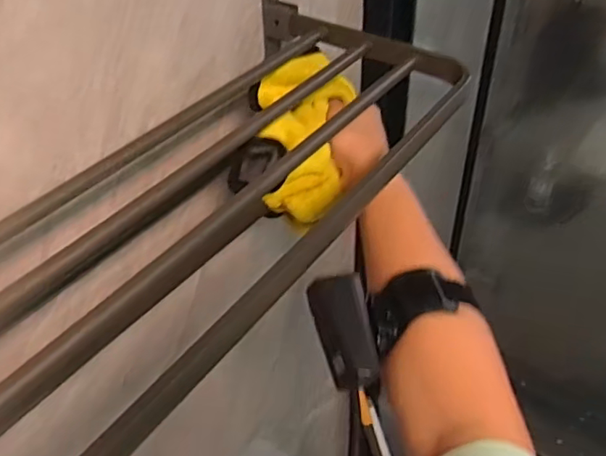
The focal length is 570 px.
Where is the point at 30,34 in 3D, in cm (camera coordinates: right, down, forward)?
(-16.6, -11.7, 34.7)

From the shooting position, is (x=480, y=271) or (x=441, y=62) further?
(x=480, y=271)

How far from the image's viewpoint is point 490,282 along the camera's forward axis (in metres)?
1.56

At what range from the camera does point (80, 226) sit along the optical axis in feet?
1.12

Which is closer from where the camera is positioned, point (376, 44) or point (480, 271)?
point (376, 44)

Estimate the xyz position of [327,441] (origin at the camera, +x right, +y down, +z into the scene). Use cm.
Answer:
(5.5, 47.9, 128.7)

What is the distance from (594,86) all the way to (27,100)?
52.93 inches

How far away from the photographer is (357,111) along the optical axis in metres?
0.40

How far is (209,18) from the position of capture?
461 mm

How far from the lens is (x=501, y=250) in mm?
1598

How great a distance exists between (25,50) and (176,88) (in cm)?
12.9

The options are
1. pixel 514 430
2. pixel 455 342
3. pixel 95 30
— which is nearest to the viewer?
pixel 514 430

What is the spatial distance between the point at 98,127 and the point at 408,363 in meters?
0.27

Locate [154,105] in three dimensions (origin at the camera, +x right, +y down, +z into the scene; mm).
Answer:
(-116, -96, 450)

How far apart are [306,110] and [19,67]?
21.2 centimetres

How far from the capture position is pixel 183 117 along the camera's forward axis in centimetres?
39.0

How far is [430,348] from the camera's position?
0.34 meters

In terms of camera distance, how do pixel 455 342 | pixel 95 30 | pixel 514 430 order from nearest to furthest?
pixel 514 430, pixel 455 342, pixel 95 30

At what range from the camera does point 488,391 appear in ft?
1.07

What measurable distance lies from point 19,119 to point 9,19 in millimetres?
60

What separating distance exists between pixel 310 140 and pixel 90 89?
0.525 ft

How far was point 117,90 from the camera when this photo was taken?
41.6cm
